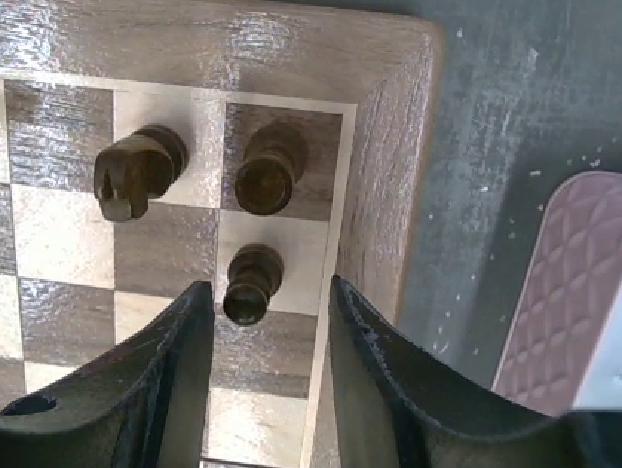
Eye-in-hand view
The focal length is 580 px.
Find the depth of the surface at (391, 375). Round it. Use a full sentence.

In this image, the depth of the surface at (391, 375) is roughly 9 centimeters.

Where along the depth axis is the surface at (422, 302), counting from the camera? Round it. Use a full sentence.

The surface at (422, 302) sits 20 centimeters from the camera.

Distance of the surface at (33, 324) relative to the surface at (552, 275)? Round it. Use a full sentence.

The vector from the surface at (552, 275) to the surface at (33, 324) has a length of 16 centimeters.

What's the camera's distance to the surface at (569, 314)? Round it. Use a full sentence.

The surface at (569, 314) sits 16 centimeters from the camera.

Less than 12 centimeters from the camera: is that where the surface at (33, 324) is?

no

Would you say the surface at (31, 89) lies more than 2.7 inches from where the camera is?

yes

